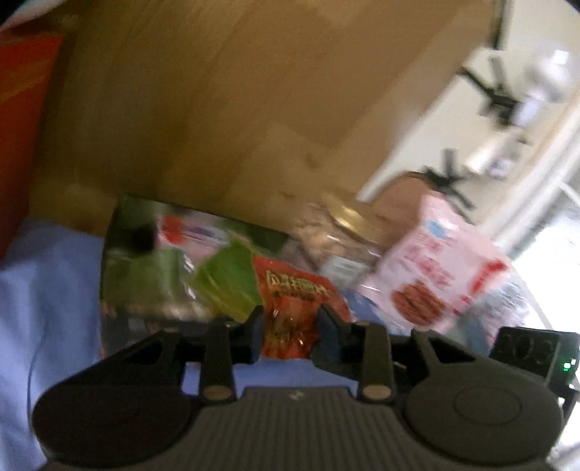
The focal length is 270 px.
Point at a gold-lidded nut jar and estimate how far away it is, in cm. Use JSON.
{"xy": [339, 233], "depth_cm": 30.8}
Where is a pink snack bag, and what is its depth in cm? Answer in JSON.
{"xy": [444, 263], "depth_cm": 40.1}
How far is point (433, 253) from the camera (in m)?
0.405
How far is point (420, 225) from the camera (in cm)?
41.8
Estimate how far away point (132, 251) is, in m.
0.163
